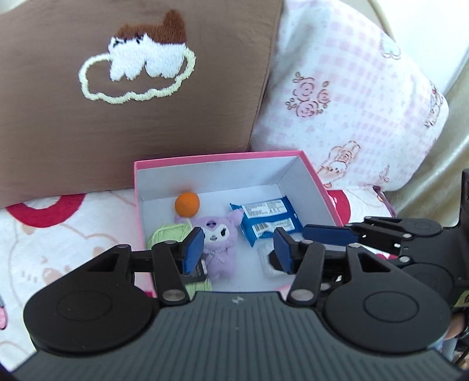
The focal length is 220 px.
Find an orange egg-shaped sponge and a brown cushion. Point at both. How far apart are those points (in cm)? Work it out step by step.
Orange egg-shaped sponge: pixel (187, 204), depth: about 34.0 cm
Brown cushion: pixel (132, 88), depth: about 23.4 cm
Difference in the image plane: about 16.2 cm
Depth difference = 34.0 - 23.4 = 10.6 cm
Total distance = sqrt(difference in the image plane^2 + depth difference^2) = sqrt(16.2^2 + 10.6^2) = 19.4 cm
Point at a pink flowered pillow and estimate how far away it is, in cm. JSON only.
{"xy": [352, 103], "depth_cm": 34.3}
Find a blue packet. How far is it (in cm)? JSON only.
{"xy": [268, 220], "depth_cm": 38.6}
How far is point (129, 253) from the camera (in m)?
0.086
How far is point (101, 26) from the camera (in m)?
0.189
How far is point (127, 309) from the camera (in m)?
0.050
